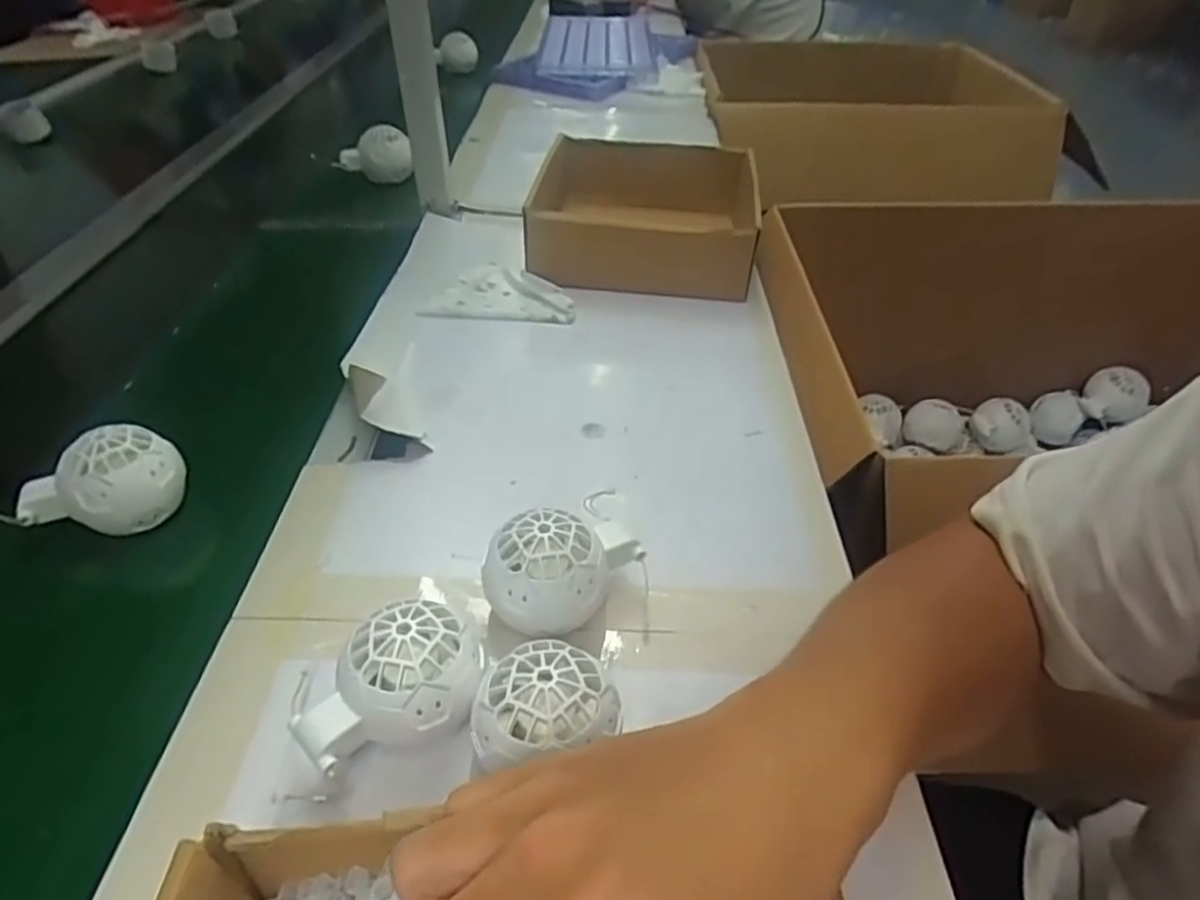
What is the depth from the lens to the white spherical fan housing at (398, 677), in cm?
31.8
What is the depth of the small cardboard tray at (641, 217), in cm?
69.6
